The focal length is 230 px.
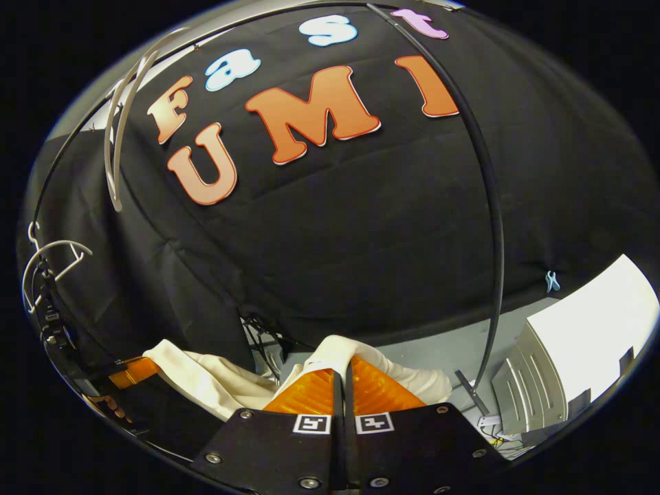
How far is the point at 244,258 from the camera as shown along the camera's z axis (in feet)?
3.176

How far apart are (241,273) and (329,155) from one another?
77.1 centimetres

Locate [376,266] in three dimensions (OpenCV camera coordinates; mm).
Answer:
(192, 89, 894)

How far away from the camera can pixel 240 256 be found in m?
0.968

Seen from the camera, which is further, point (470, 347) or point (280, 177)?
point (470, 347)

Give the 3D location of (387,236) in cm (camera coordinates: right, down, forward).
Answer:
(21.7, -4.6, 81.2)

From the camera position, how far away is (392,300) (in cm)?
99.2

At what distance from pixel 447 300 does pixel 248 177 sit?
1.096m

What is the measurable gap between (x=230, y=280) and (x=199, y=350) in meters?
0.464

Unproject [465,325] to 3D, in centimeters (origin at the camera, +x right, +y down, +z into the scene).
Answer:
(80.2, 52.1, 104.6)

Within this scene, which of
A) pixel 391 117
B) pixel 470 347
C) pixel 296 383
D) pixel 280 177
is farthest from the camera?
pixel 470 347

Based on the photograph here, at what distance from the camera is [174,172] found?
73.7 cm

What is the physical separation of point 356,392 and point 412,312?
1068 mm

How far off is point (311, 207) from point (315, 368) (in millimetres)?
713

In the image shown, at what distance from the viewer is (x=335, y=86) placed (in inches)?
20.83

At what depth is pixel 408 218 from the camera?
2.506 feet

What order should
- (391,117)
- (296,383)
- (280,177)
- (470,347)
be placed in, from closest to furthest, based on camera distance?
1. (296,383)
2. (391,117)
3. (280,177)
4. (470,347)

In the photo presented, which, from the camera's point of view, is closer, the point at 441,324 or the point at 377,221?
the point at 377,221

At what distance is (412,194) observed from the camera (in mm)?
713

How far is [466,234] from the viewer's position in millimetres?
765

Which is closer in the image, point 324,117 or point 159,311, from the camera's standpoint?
point 324,117

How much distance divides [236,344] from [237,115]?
1220 mm

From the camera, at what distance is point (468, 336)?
3.255ft
